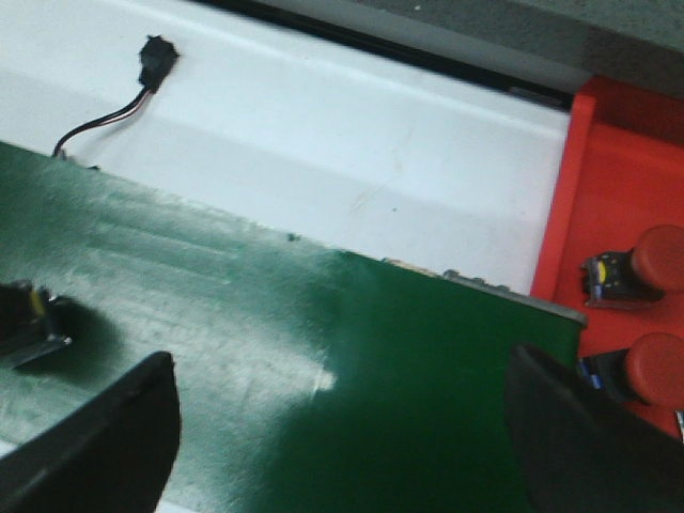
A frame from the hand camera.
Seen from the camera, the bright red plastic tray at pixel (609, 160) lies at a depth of 38 cm.
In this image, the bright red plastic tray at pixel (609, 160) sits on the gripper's right.
